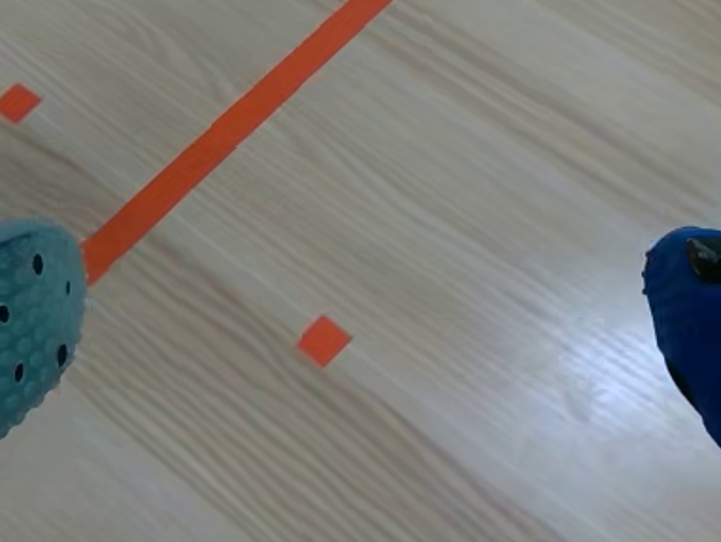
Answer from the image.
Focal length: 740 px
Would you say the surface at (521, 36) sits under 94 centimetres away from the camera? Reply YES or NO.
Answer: YES
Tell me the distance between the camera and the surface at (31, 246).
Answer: It's roughly 10.6 centimetres from the lens.
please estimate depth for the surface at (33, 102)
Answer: 41.4 centimetres.
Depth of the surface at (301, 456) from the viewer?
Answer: About 33.4 centimetres from the camera.
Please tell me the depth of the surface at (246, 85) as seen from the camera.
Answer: About 41.5 centimetres.
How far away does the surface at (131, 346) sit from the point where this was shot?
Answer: It's roughly 35.7 centimetres from the lens.
